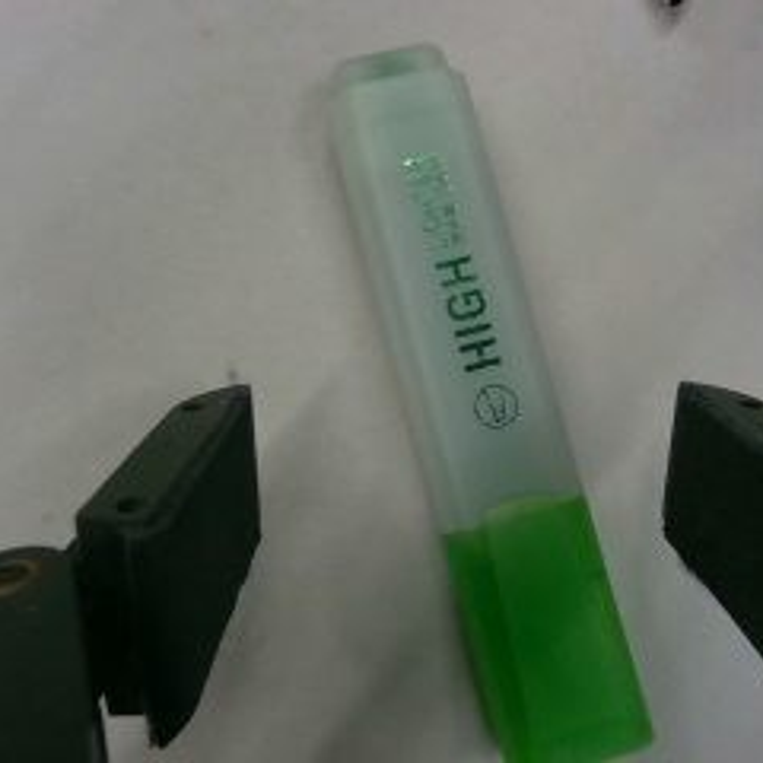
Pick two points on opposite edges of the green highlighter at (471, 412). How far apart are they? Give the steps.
True span ≈ 2.3 cm
Endpoints: (415, 428), (552, 389)
Span in the image = √((552 − 415)² + (428 − 389)²) = 142 px
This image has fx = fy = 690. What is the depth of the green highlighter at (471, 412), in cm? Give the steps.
Distance from the camera = focal length × true span / span in the image = 690 × 2.3 / 142 = 11.2 cm
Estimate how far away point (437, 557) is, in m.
0.120
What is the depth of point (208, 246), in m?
0.125
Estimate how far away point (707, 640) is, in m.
0.121
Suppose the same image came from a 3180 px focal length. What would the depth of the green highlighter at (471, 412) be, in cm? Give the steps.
Distance from the camera = focal length × true span / span in the image = 3180 × 2.3 / 142 = 51.5 cm
